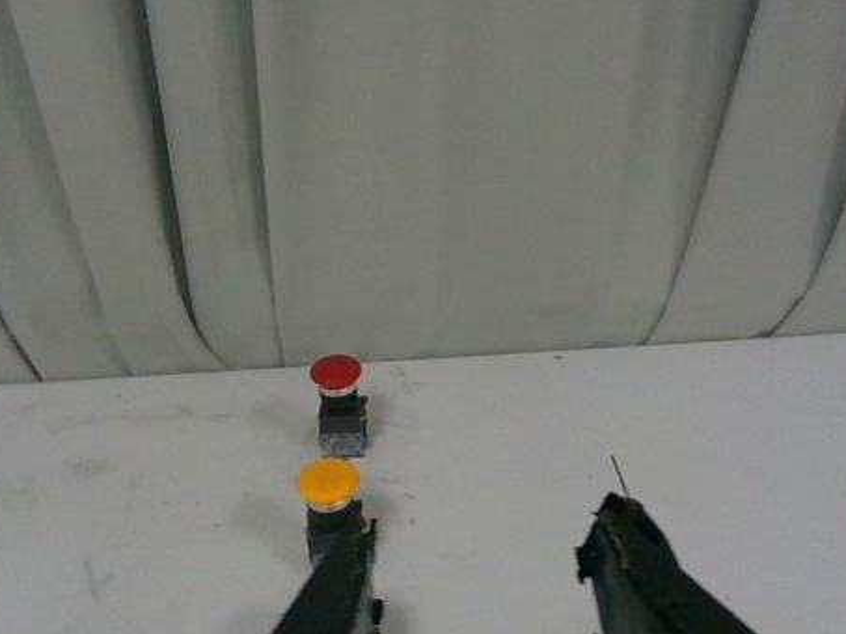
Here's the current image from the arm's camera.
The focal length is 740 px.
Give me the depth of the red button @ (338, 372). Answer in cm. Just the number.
54.9
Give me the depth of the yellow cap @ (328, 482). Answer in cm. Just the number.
44.8
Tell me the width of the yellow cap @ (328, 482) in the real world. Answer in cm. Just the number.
3.5
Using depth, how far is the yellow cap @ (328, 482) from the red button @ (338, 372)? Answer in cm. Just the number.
12.0
